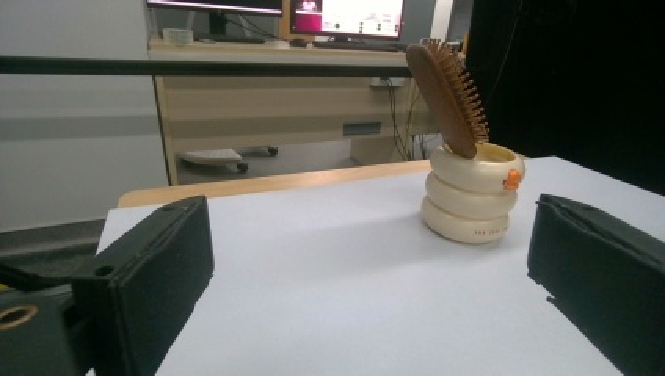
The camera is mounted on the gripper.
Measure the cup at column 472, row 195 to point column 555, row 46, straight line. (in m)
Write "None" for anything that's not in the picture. 1.45 metres
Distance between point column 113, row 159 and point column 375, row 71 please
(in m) Looks like 1.05 metres.
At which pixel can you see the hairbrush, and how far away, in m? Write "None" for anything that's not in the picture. column 450, row 93, 0.32 metres
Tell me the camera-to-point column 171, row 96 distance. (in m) About 1.32 metres.
